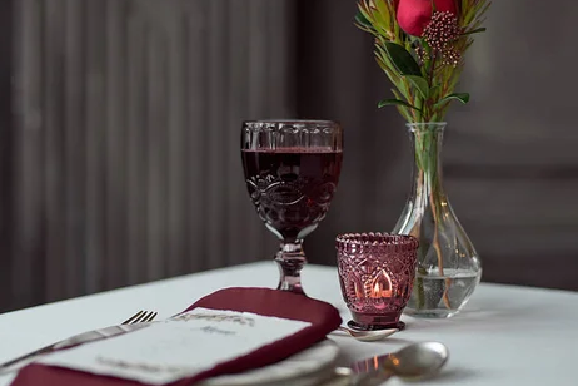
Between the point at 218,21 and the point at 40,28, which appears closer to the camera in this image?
the point at 40,28

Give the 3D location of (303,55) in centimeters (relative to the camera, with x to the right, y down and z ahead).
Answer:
(6, -54, 326)

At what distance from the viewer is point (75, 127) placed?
2.25 metres

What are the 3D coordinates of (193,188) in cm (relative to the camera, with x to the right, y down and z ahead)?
(-32, -1, 274)

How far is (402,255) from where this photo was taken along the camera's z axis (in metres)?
0.88

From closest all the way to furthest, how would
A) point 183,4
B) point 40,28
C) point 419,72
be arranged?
point 419,72 < point 40,28 < point 183,4

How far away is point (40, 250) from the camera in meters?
2.17

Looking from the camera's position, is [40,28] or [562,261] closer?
[40,28]

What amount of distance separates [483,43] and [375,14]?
1.96 meters

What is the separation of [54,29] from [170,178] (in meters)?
0.65

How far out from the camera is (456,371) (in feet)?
2.46

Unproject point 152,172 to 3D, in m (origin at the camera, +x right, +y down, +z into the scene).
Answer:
(-0.42, -0.06, 2.57)

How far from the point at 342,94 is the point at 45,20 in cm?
132

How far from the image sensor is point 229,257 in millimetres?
2924

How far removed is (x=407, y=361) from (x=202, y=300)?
24 cm

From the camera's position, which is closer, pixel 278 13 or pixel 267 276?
pixel 267 276

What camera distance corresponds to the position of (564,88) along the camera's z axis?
275cm

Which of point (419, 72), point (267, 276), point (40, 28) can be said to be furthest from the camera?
point (40, 28)

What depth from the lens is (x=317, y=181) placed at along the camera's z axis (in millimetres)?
989

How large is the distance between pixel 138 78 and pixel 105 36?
0.17m

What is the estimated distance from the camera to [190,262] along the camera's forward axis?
2.77 meters

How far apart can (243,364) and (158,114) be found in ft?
6.51

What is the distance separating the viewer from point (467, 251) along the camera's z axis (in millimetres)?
992
